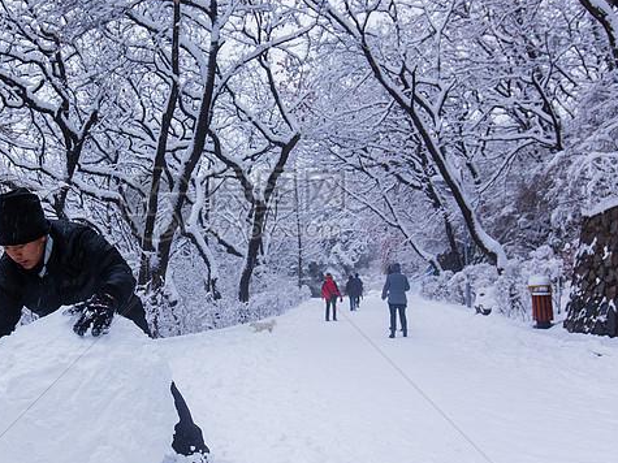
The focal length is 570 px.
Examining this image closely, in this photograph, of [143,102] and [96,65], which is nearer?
[96,65]

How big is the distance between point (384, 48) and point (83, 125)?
9.92 metres

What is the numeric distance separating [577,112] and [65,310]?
13057 mm

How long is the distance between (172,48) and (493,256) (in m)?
9.85

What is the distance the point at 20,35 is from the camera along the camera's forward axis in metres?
11.3

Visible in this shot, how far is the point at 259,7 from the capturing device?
1348cm

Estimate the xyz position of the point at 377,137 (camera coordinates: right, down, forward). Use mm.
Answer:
(2494, -3563, 21613)

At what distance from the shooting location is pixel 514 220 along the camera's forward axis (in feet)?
63.6

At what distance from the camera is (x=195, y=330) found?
14.4 metres

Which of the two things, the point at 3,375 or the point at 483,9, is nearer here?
the point at 3,375

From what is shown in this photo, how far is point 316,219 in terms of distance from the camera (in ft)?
113

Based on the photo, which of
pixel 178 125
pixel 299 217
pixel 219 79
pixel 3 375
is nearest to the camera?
pixel 3 375

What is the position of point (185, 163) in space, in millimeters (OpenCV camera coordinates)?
(-3132, -1728, 13924)

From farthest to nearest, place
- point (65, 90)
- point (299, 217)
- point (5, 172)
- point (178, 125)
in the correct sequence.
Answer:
point (299, 217) → point (178, 125) → point (65, 90) → point (5, 172)

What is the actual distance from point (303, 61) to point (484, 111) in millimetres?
6145

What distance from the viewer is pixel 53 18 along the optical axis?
443 inches

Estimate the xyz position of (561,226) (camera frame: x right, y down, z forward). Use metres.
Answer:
(5.98, -0.15, 14.62)

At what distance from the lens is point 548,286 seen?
41.0 ft

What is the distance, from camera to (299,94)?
1782cm

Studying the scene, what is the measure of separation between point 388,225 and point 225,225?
8.17 m

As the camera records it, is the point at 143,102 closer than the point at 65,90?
No

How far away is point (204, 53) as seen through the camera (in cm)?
1380

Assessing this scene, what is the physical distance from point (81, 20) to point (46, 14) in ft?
2.95
